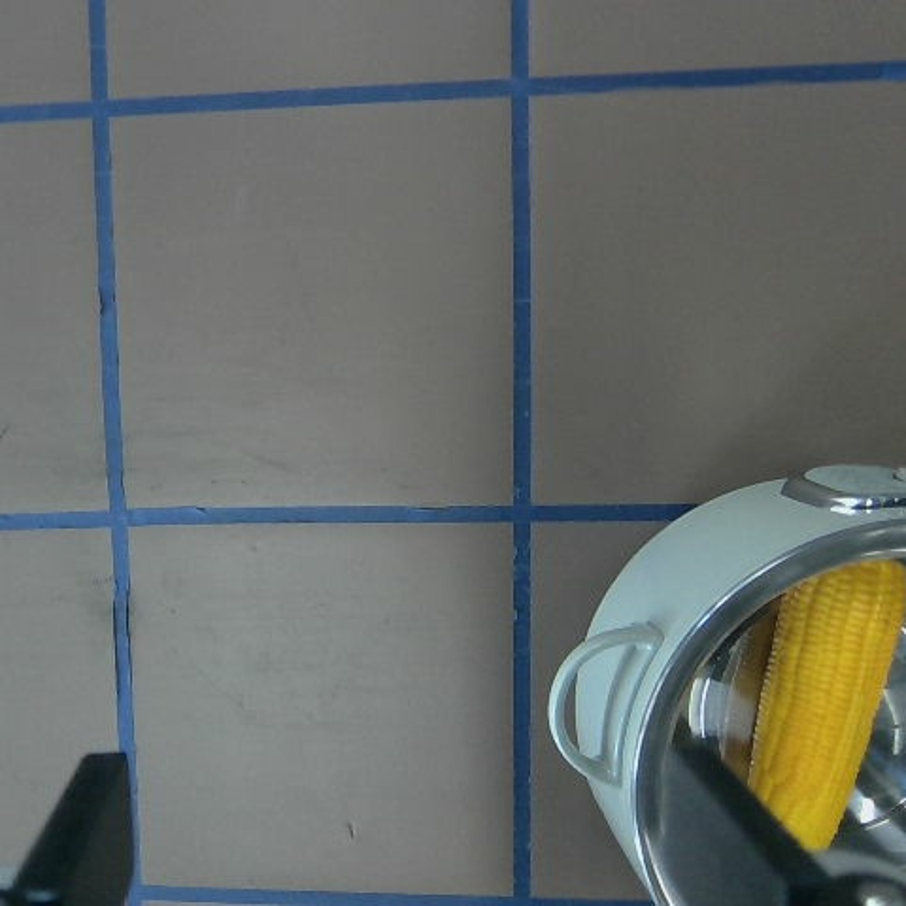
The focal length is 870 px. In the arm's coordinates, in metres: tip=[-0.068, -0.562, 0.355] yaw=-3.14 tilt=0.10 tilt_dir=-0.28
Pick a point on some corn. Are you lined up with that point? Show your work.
Corn: at (838, 621)
Where the gripper would land: (403, 507)
Offset right in the picture ~ 0.203 m
Offset up in the picture ~ -0.040 m
Picture right, in the arm's axes = (cos(yaw), sin(yaw)) = (cos(-3.14), sin(-3.14)) = (-1.000, -0.002)
Picture up, in the arm's axes = (-sin(yaw), cos(yaw)) = (0.002, -1.000)
Move = offset right * picture right + offset up * picture up = 0.203 * (-1.000, -0.002) + (-0.040) * (0.002, -1.000) = (-0.203, 0.040) m
New position = tip + move = (-0.068, -0.562) + (-0.203, 0.040) = (-0.271, -0.522) m
Distance to move = sqrt((-0.203)**2 + 0.040**2) = 0.207 m
Lined up (within 0.02 m)? 0.207 >= 0.02, so no
